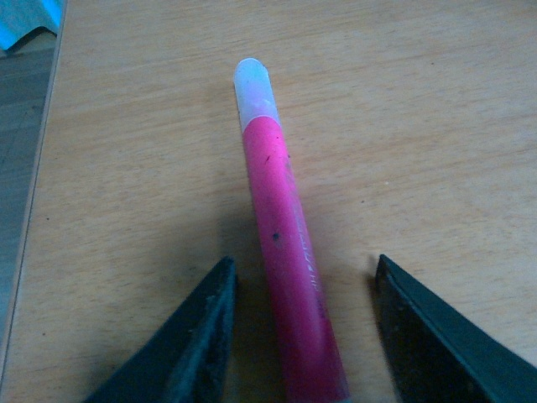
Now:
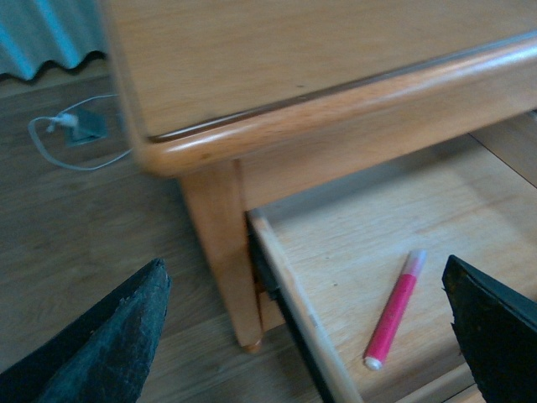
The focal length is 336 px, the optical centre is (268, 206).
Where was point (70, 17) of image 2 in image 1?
out of view
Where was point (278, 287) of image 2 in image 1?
out of view
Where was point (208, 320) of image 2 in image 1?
hidden
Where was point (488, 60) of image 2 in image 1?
out of view
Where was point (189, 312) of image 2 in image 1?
hidden
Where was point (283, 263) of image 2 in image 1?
out of view
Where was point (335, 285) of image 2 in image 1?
out of view
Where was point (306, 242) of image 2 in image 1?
hidden
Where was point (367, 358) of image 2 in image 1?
out of view
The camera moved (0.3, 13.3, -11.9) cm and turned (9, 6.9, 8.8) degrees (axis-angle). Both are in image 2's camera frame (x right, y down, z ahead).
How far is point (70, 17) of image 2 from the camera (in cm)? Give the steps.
Match in image 1: out of view, so can't triangulate
Depth ≈ 109.5 cm
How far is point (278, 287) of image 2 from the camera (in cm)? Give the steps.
Match in image 1: out of view, so can't triangulate
Depth ≈ 29.5 cm
